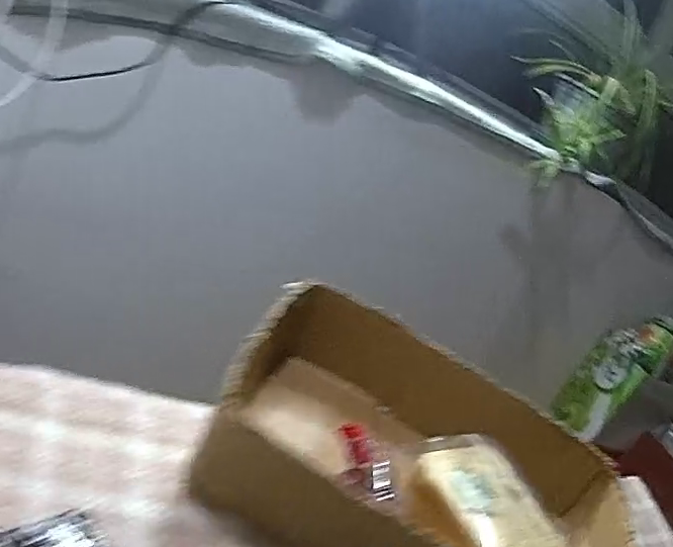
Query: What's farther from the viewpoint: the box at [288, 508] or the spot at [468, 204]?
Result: Measured from the camera, the farther of the box at [288, 508] and the spot at [468, 204] is the spot at [468, 204].
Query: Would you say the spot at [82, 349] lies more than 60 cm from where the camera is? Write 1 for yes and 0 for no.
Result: 1
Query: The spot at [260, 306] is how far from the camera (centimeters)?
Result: The range from the camera to the spot at [260, 306] is 77.5 cm.
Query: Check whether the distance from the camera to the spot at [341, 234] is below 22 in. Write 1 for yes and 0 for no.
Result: 0
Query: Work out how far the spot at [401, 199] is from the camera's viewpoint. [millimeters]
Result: The range from the camera to the spot at [401, 199] is 756 mm.
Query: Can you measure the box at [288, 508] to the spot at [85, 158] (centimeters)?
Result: The spot at [85, 158] lies at a distance from the box at [288, 508] of about 49.4 cm.
